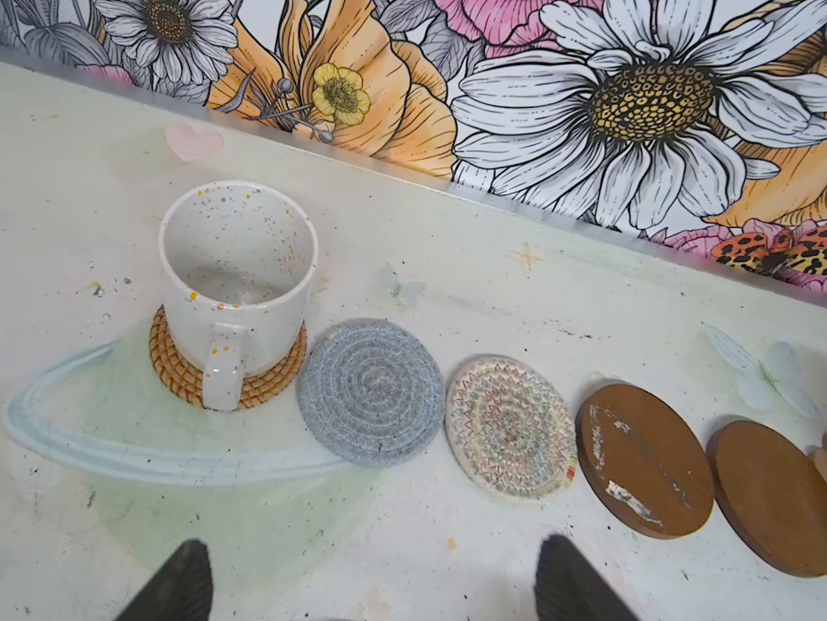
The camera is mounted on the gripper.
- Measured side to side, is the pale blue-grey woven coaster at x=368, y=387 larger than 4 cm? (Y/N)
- Y
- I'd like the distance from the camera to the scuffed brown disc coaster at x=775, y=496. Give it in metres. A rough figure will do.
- Maybe 0.39 m.
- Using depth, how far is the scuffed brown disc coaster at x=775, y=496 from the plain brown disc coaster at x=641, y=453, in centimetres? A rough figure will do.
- I'd say 12 cm.
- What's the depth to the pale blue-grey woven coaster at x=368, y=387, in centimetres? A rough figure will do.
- The pale blue-grey woven coaster at x=368, y=387 sits about 36 cm away.
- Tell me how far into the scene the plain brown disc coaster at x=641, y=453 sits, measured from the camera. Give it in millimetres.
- It's 383 mm away.
